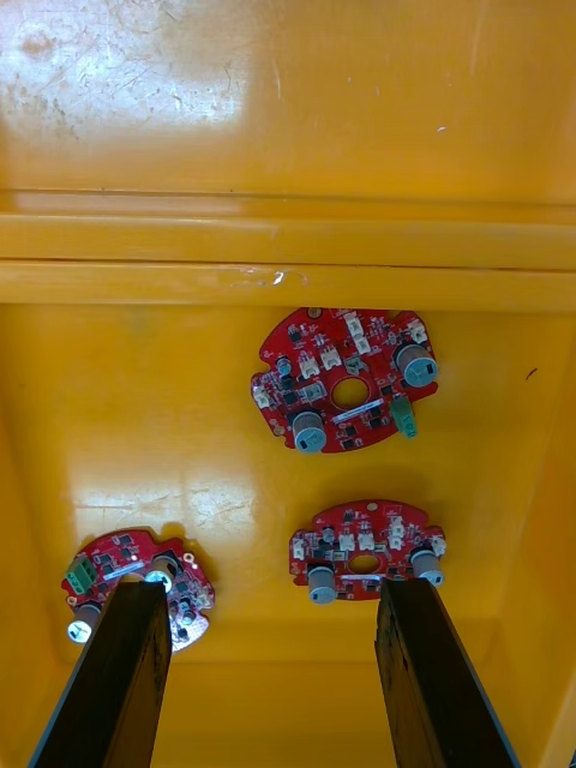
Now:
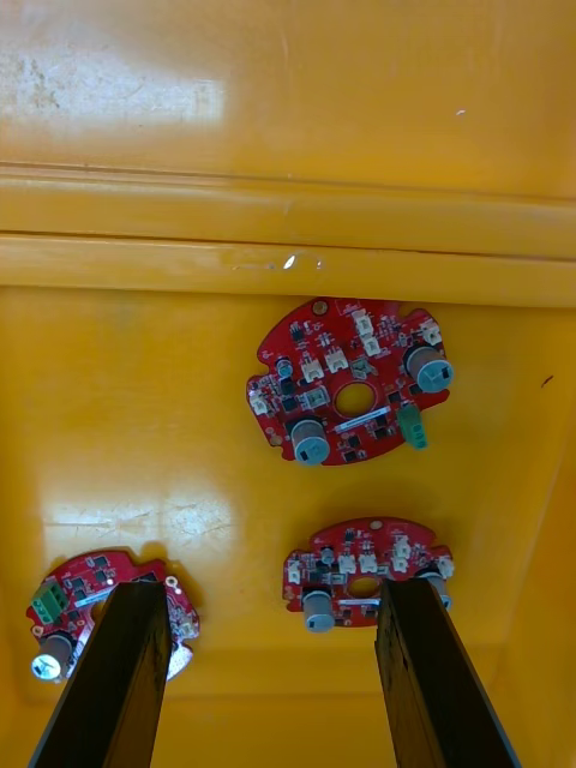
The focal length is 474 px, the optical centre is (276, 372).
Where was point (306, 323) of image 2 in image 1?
[302, 325]
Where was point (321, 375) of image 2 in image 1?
[317, 371]
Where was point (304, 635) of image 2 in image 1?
[309, 606]
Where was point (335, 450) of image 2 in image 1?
[333, 439]
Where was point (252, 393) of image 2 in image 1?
[256, 388]
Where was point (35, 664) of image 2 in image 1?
[70, 629]
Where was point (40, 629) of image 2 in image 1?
[73, 599]
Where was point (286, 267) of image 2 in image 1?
[275, 283]
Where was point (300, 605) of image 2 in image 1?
[306, 579]
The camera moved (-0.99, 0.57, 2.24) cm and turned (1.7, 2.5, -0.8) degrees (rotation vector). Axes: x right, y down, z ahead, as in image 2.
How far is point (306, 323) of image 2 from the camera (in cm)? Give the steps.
Same point in image 1: (302, 325)
Lens distortion: small
With the camera's turn undone = (302, 325) rotated by (-1.7, -2.5, 0.8) degrees = (282, 339)
Disparity in x = 282 - 306 = -24 px
Pixels from centre = 282 - 276 = 6 px
Depth = (focal length * move right - pixels from centre * move ahead) / disparity = (474 * (-0.99) - 6 * 2.24) / (-24) = (-469.26 - 13.44) / (-24) = -482.7 / (-24) = 20.1 cm
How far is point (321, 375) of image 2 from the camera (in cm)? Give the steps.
Same point in image 1: (317, 371)
Lens distortion: small
With the camera's turn undone = (317, 371) rotated by (-1.7, -2.5, 0.8) degrees = (296, 385)
Disparity in x = 296 - 321 = -25 px
Pixels from centre = 296 - 276 = 20 px
Depth = (focal length * move right - pixels from centre * move ahead) / disparity = (474 * (-0.99) - 20 * 2.24) / (-25) = (-469.26 - 44.8) / (-25) = -514.06 / (-25) = 20.6 cm
